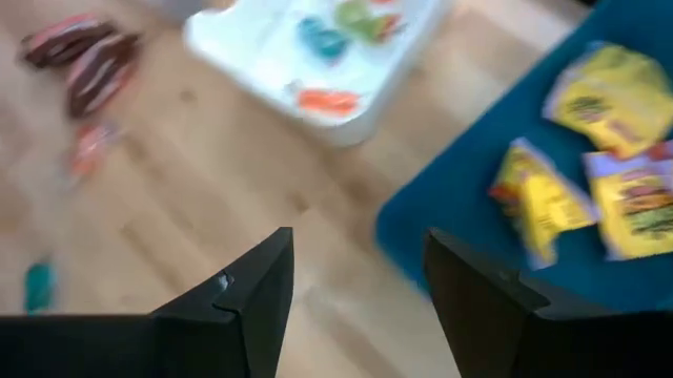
which way must the small teal candy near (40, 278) travel sideways to end up centred in the photo?
=> right
Which direction, right or left, gets the yellow candy packet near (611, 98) over to the white tray near (242, 37)?
=> left
is the small teal candy down or up from the white tray near (242, 37) in the photo? one word answer
=> down
what vertical direction in the picture gets the gripper away from the yellow candy packet, down or up?
=> down
